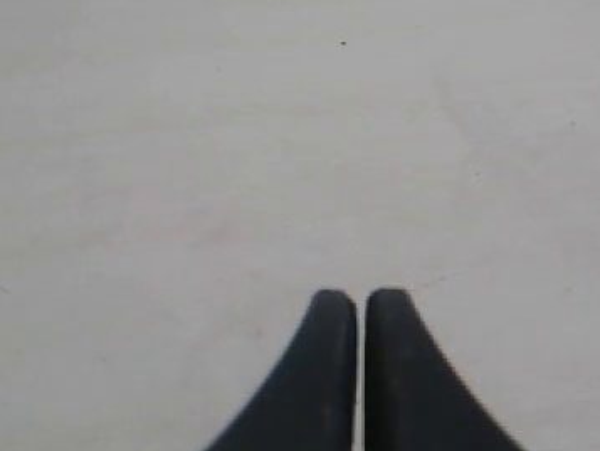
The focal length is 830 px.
- Find the depth of point [449, 159]. Roughly is fine.
- 420 mm
- Give the depth of point [321, 435] relative to the camera. Roughly is fine.
- 82 mm
- Which one's nearer, point [405, 27] or point [567, 435]?
- point [567, 435]
- Is point [323, 320] at a shallower depth than point [173, 71]? (yes/no)
- yes
